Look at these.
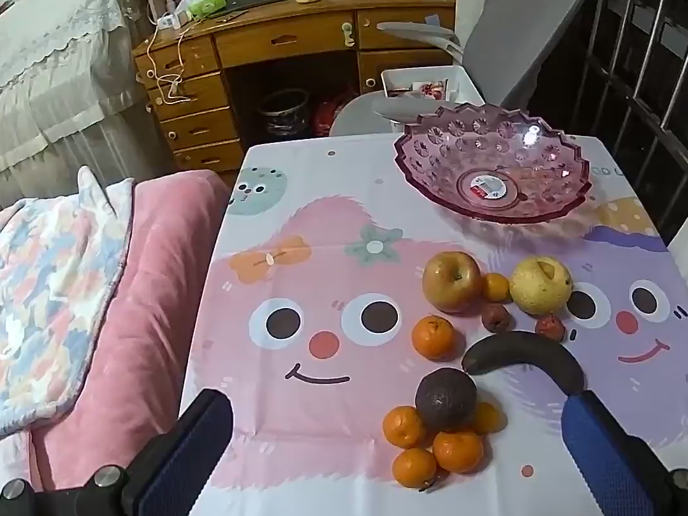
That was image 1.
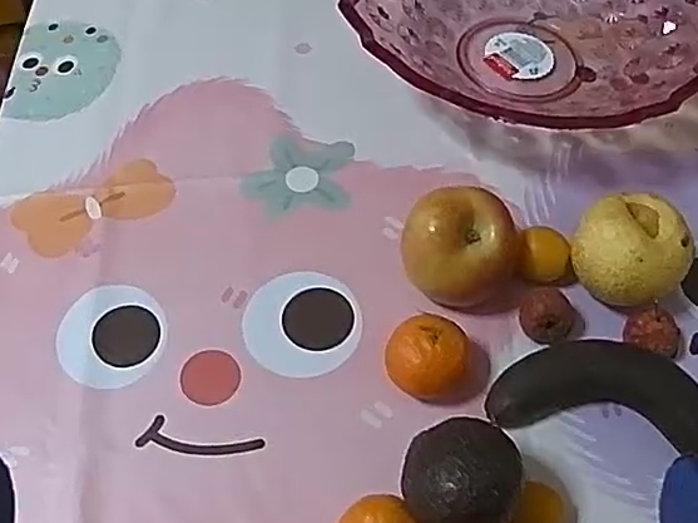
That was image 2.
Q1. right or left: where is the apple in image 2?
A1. right

